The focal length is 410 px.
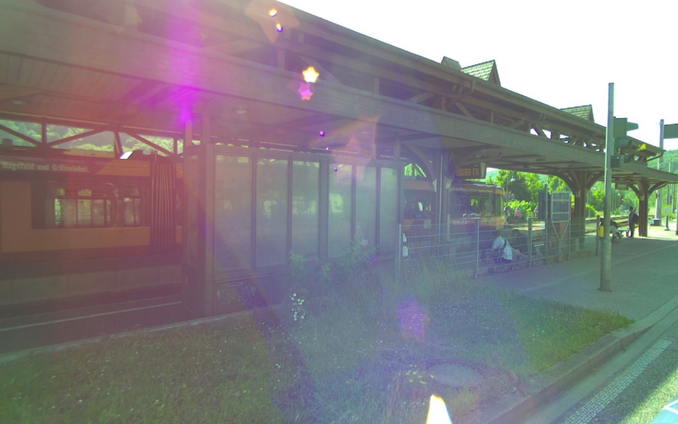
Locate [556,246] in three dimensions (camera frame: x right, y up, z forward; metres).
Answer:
(6.46, -0.98, 11.99)

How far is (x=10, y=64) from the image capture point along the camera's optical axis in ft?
14.3

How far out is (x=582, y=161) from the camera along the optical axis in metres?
13.3

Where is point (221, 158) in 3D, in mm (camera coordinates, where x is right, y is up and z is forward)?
(-1540, 683, 5413)

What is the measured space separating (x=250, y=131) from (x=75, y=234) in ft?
24.1

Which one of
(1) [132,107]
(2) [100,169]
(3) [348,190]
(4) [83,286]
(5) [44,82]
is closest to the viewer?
(5) [44,82]

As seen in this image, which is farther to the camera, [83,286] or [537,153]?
[537,153]

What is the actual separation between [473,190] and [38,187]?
22098 millimetres

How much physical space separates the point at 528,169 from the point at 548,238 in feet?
22.5

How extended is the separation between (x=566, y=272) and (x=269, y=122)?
767 centimetres

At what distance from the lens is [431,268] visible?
7288 mm

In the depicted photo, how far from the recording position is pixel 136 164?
1308cm

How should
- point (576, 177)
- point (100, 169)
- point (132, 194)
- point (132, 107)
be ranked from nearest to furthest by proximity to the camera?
1. point (132, 107)
2. point (100, 169)
3. point (132, 194)
4. point (576, 177)

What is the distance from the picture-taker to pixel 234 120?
7.29 m

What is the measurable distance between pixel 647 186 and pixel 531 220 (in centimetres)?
1863

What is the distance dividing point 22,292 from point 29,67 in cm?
691

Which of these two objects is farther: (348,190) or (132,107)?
(348,190)

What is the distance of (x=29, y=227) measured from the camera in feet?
37.3

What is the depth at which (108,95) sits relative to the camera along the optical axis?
5.47 m

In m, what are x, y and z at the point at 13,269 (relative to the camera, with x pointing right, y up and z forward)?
(-7.81, -1.31, 10.05)

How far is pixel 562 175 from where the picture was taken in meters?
17.7

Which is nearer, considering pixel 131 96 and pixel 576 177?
pixel 131 96

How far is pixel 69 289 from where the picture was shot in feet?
32.2
